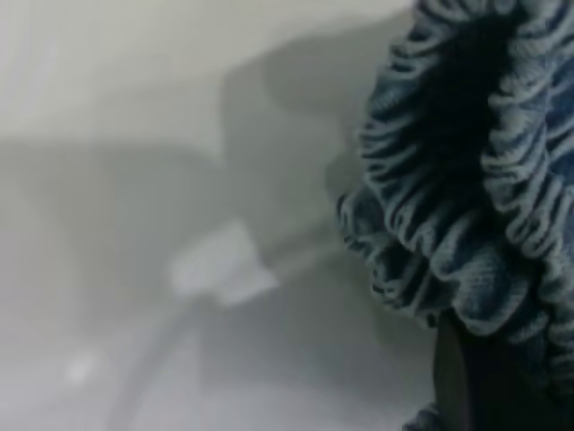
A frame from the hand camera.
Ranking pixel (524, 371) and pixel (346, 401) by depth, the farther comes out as pixel (346, 401).
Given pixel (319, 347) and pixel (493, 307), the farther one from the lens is pixel (319, 347).
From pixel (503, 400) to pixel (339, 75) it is 9.6 cm.
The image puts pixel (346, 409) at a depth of 14.9 cm.
